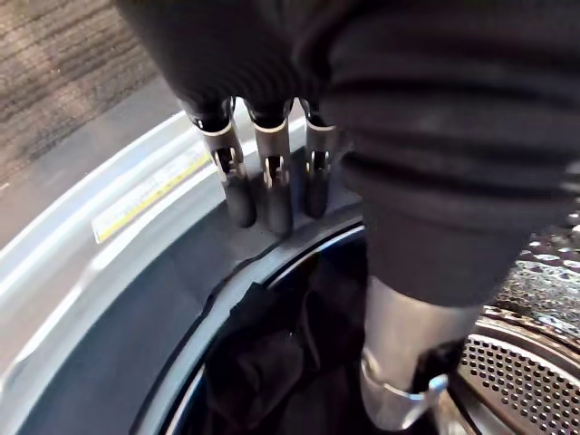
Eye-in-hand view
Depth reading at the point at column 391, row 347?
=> Close to 6.7 cm.
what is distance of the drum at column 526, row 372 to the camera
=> Looks like 41.3 cm.
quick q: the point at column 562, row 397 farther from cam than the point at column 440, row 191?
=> yes
